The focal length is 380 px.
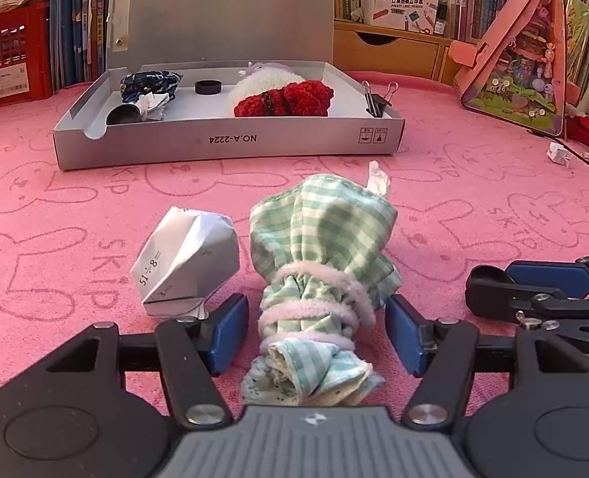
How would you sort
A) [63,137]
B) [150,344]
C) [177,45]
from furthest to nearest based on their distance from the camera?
[177,45], [63,137], [150,344]

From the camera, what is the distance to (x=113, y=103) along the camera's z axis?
1.250 ft

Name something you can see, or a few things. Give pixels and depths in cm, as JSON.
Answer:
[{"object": "dark blue patterned cloth", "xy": [151, 82], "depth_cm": 35.2}, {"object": "black cap", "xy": [209, 87], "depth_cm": 41.7}, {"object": "grey box", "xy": [228, 143], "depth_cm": 28.3}]

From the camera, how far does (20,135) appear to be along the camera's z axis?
1.039 ft

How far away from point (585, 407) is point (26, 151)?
0.406 m

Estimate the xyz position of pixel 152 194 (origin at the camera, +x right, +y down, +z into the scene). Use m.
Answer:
(-0.098, -0.029, 0.246)

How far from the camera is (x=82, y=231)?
209 mm

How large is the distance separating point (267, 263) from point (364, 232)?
0.041 m

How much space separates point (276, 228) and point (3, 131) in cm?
38.9

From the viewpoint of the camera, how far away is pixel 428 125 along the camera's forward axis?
0.420 meters

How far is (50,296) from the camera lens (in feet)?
0.545

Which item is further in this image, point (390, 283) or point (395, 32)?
point (395, 32)

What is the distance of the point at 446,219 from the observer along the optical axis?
0.843ft

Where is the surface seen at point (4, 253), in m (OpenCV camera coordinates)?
(-0.180, 0.013, 0.183)

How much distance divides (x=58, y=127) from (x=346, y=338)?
0.883 ft

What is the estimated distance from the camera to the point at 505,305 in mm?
156

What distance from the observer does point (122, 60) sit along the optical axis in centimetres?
41.4

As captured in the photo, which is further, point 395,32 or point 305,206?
point 395,32
